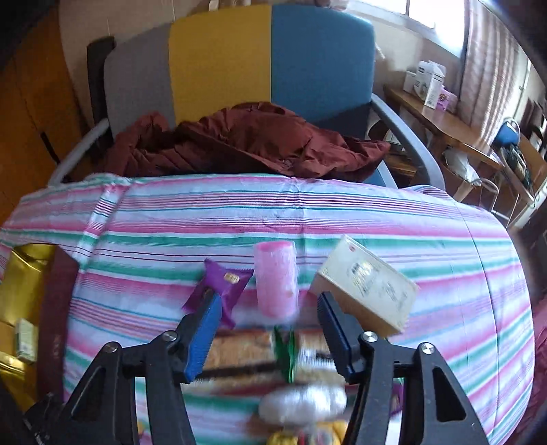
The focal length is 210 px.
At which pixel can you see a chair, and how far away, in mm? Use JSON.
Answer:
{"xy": [274, 62], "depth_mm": 524}

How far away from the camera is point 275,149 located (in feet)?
1.208

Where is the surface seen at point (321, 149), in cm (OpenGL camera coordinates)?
(10.4, 17.5, -37.8)

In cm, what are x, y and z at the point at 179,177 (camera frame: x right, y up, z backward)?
(-14.9, 10.4, -32.1)

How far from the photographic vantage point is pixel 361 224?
261mm

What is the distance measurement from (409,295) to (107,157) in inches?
25.80

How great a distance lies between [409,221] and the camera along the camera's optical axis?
26.4 cm

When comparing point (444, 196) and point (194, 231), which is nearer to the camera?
point (194, 231)

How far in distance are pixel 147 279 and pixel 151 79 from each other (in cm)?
81.1

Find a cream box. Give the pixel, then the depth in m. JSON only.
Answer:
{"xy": [369, 291], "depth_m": 0.163}

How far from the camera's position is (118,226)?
258mm

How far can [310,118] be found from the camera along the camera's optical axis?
2.196 ft

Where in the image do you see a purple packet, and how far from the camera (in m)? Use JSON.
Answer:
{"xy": [222, 288], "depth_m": 0.186}

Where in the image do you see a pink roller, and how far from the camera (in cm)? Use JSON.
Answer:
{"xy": [275, 281], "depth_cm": 17.0}

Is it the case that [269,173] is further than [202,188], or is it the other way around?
[269,173]

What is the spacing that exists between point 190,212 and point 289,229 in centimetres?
13.5

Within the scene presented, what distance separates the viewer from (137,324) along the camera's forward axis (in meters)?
0.186

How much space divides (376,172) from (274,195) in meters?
0.548

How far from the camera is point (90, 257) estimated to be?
23.2cm

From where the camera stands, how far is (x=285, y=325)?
19.4 cm

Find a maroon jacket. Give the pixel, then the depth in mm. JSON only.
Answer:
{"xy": [239, 144], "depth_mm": 364}
